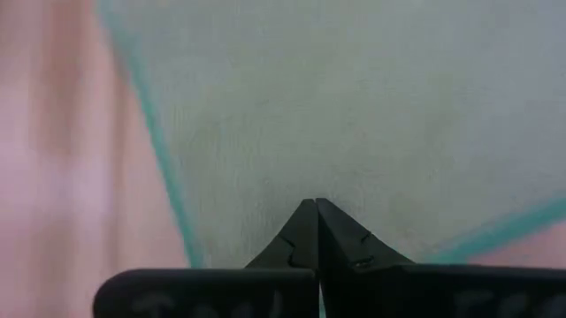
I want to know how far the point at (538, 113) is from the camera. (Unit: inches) 4.3
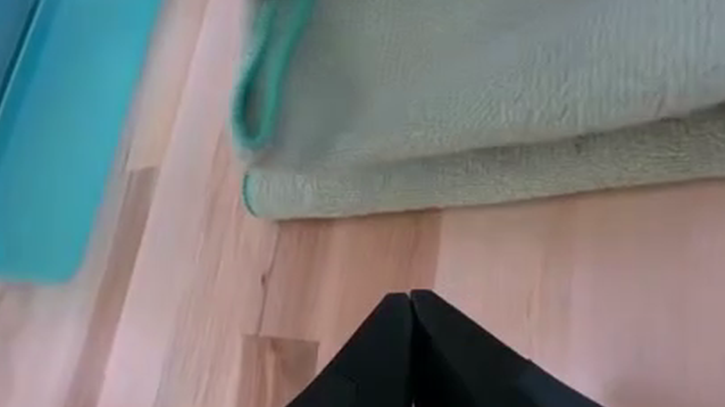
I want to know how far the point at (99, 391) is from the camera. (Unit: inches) 10.9
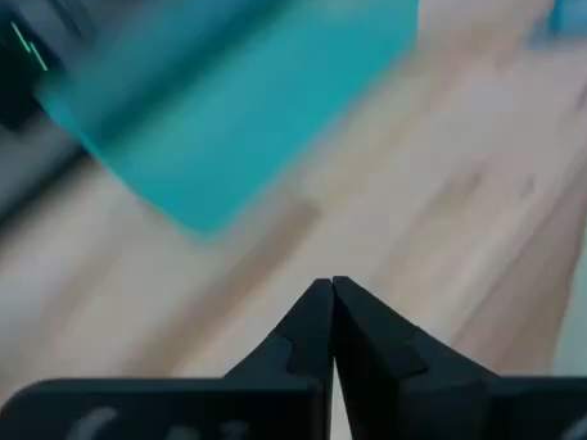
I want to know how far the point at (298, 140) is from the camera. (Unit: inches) 11.8
